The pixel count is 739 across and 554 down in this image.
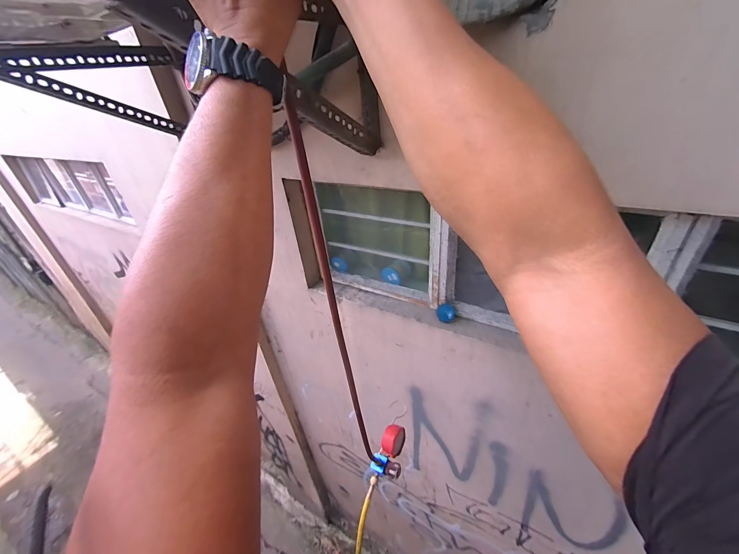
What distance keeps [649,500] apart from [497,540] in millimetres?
1558

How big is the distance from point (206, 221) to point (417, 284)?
35.01 inches

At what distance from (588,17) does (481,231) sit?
17.02 inches

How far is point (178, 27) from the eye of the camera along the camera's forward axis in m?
0.32

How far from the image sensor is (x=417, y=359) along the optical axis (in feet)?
3.27

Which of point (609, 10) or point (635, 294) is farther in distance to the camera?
point (609, 10)

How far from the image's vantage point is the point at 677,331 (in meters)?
0.17

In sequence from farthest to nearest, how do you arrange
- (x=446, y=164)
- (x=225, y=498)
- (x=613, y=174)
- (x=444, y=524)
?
(x=444, y=524)
(x=613, y=174)
(x=446, y=164)
(x=225, y=498)

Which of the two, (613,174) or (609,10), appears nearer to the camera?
(609,10)

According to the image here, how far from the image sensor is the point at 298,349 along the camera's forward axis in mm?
1369

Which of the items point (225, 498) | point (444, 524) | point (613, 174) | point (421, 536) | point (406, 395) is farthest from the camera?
point (421, 536)

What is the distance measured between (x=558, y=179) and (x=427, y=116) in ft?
0.31

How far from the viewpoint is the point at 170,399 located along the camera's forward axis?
0.19m

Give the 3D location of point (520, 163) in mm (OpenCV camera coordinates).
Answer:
(93, -71, 196)

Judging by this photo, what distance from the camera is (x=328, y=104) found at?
522 millimetres

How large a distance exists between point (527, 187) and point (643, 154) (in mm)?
444

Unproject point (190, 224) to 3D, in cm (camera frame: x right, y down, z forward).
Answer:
(-11.8, -3.5, 20.9)

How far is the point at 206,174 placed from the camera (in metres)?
0.22

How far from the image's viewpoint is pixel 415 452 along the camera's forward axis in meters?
1.30

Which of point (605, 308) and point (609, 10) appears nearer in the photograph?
point (605, 308)

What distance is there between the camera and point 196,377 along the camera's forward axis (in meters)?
0.20

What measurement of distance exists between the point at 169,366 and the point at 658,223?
76.9 centimetres

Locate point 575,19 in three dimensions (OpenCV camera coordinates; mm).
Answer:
(283, -353, 435)
